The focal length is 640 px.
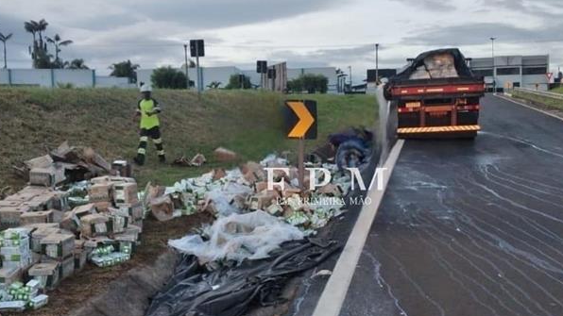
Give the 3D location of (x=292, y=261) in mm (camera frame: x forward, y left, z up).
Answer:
(6436, -109, -1048)

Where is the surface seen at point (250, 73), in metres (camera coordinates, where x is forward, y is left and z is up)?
(79.31, 3.84, 10.63)

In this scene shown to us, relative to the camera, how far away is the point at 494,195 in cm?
927

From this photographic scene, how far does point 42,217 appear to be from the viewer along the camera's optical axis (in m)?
6.65

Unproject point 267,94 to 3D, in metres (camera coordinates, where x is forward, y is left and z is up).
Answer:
(19.03, 0.41, 1.90)

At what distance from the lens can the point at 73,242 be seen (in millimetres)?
5990

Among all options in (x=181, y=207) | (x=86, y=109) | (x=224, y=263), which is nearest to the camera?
(x=224, y=263)

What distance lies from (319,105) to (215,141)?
50.2 feet

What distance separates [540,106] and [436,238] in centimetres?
2497

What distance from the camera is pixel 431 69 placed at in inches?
720

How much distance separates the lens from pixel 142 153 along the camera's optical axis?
13.1 m

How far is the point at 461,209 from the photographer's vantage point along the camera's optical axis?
8418 mm

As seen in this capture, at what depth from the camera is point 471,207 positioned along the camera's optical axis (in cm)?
858

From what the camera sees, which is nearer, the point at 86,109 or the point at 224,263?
the point at 224,263

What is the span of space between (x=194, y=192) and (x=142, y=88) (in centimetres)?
541

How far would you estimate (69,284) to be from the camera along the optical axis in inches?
228

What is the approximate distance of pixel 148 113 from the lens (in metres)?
13.3

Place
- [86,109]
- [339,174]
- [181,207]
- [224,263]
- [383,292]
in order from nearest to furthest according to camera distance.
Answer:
[383,292]
[224,263]
[181,207]
[339,174]
[86,109]

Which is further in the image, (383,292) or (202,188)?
(202,188)

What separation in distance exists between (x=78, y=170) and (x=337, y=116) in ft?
55.8

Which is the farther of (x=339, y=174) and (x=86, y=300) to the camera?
(x=339, y=174)

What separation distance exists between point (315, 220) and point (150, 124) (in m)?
6.37

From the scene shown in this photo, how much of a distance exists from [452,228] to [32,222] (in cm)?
468
